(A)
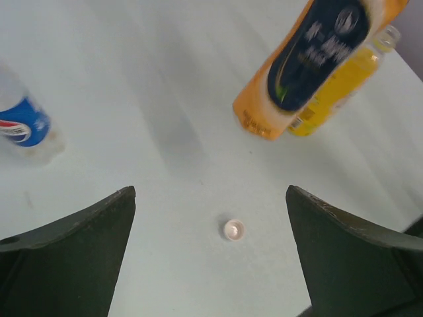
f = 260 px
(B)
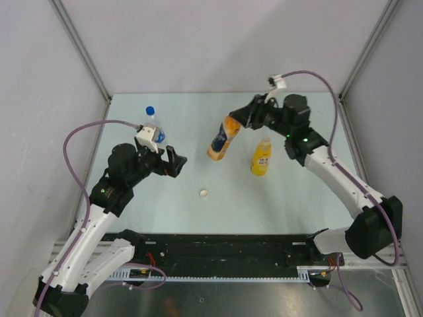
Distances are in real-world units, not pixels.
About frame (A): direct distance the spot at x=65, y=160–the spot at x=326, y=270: 38.3 centimeters
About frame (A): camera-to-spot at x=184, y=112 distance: 45.0 centimeters
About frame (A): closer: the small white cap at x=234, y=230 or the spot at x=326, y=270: The spot at x=326, y=270
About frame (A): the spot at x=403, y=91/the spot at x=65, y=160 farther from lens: The spot at x=403, y=91
